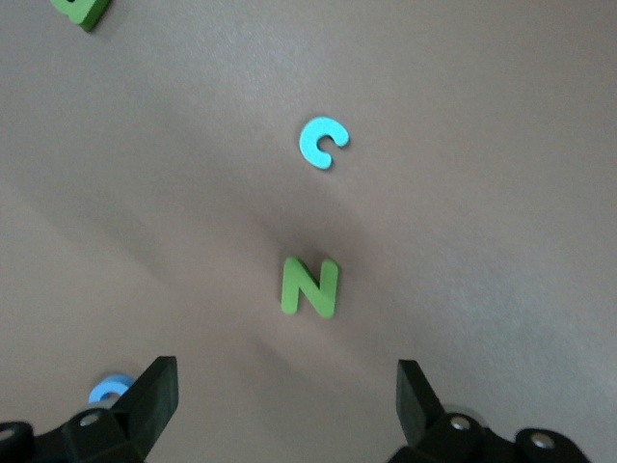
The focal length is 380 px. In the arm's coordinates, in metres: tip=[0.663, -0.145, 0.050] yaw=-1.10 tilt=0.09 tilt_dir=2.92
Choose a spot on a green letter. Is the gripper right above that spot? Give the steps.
Green letter: at (320, 293)
Where the gripper would land: (298, 328)
Offset right in the picture ≈ 0.014 m
Offset up in the picture ≈ 0.025 m
Picture right, in the arm's axes = (cos(yaw), sin(yaw)) = (cos(-1.10), sin(-1.10)) = (0.454, -0.891)
Picture up, in the arm's axes = (-sin(yaw), cos(yaw)) = (0.891, 0.454)
Move = offset right × picture right + offset up × picture up = 0.014 × (0.454, -0.891) + 0.025 × (0.891, 0.454) = (0.029, -0.001) m
Target = tip + move = (0.663, -0.145) + (0.029, -0.001) = (0.692, -0.146) m
Distance to move = √(0.029² + (-0.001)²) = 0.029 m
Lined up (within 0.02 m)? 0.029 ≥ 0.02, so no
